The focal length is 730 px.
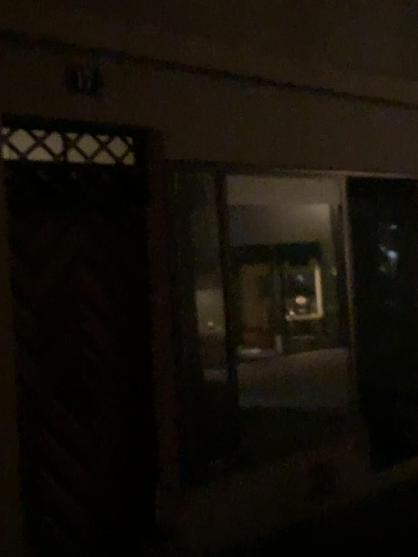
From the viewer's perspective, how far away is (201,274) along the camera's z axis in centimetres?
440

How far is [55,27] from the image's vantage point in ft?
11.8

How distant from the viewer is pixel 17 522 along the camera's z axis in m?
3.61

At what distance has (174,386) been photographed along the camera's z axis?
4276 mm

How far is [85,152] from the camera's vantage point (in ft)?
13.7

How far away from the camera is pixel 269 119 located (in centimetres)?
478

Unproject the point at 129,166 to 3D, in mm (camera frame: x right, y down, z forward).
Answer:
(-470, -666, 4324)

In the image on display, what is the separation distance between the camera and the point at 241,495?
15.0 ft

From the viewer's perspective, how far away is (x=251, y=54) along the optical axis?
4657 mm

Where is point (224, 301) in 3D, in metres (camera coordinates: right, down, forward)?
(0.10, 0.14, 4.53)

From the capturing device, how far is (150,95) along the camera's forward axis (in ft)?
13.6
